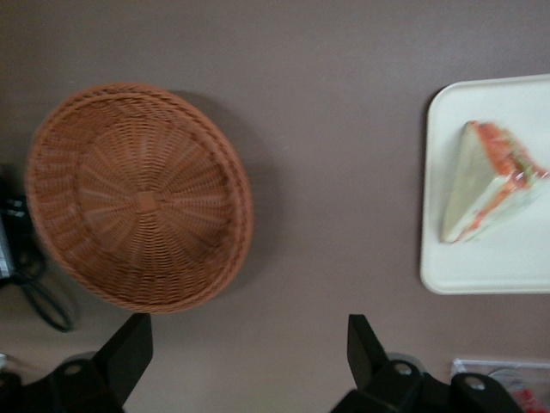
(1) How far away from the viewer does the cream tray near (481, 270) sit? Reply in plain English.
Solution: It's 43.8 centimeters away.
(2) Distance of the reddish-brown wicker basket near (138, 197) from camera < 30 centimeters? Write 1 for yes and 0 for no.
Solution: 0
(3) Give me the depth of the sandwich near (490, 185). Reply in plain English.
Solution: It's 33.5 centimeters away.
